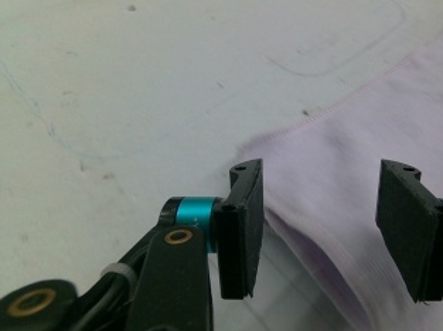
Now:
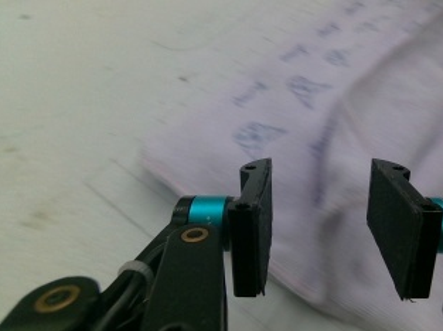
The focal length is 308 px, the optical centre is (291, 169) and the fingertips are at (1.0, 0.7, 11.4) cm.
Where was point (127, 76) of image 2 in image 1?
[240, 98]
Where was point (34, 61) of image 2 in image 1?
[140, 63]
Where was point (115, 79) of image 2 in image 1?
[227, 100]
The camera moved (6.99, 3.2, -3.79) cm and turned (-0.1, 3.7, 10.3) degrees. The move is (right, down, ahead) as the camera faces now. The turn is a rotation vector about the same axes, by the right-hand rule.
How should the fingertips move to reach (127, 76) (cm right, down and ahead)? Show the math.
Same point in image 1: (240, 98)
Lens distortion: small
With the camera's turn undone = (240, 98) rotated by (0.1, -3.7, -10.3) degrees = (207, 109)
Disparity in x = 207 - 127 = 80 px
Pixels from centre = 207 - 291 = -84 px
Depth = (focal length · move right - pixels from centre · move ahead) / disparity = (308 · 6.99 - (-84) · (-3.79)) / 80 = (2152.92 - 318.36) / 80 = 1834.56 / 80 = 22.9 cm
Right of the camera = (x - centre x) · depth / focal length = (127 - 291) · 22.9 / 308 = -12.2 cm
Down from the camera = (y - centre y) · depth / focal length = (76 - 169) · 22.9 / 308 = -6.9 cm
From the fingertips = (right, down, depth) - fingertips = (-12.2, -6.9, 22.9) - (1.0, 0.7, 11.4) = (-13.2, -7.6, 11.5) cm
Between the fingers? no
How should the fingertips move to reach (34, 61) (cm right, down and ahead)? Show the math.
Same point in image 1: (140, 63)
Lens distortion: small
With the camera's turn undone = (140, 63) rotated by (0.1, -3.7, -10.3) degrees = (97, 90)
Disparity in x = 97 - 34 = 63 px
Pixels from centre = 97 - 291 = -194 px
Depth = (focal length · move right - pixels from centre · move ahead) / disparity = (308 · 6.99 - (-194) · (-3.79)) / 63 = (2152.92 - 735.26) / 63 = 1417.66 / 63 = 22.5 cm
Right of the camera ≈ -19.0 cm
Down from the camera ≈ -8.0 cm
From the fingertips = (right, down, depth) - fingertips = (-19.0, -8.0, 22.5) - (1.0, 0.7, 11.4) = (-20.0, -8.7, 11.1) cm
Between the fingers? no
